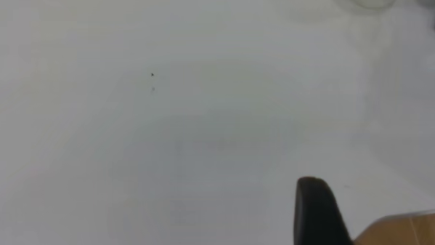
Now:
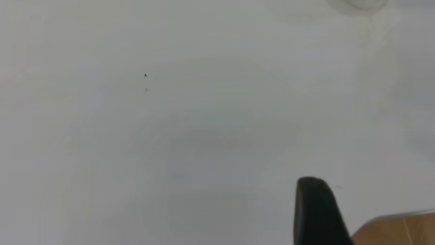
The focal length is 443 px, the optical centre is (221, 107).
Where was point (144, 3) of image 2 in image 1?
[150, 2]
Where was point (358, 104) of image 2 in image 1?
[364, 104]
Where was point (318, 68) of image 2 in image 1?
[324, 68]
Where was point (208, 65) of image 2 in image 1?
[214, 64]
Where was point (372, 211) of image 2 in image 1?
[378, 212]
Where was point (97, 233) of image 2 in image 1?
[103, 231]
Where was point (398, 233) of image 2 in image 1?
[405, 234]
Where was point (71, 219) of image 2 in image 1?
[77, 217]
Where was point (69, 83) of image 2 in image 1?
[75, 82]
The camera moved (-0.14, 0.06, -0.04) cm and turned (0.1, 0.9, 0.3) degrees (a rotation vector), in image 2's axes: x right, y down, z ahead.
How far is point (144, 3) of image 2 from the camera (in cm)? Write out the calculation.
In image 1: (150, 2)
Lens distortion: small
With the camera's turn undone = (150, 2) rotated by (-0.1, -0.9, -0.3) degrees = (142, 3)
Parallax in x = 142 - 144 = -2 px, too small to triangulate
Depth ≈ 60.3 cm
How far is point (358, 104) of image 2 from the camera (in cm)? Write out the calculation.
In image 1: (364, 104)
Lens distortion: small
With the camera's turn undone = (364, 104) rotated by (-0.1, -0.9, -0.3) degrees = (356, 104)
Parallax in x = 356 - 358 = -2 px, too small to triangulate
Depth ≈ 52.3 cm
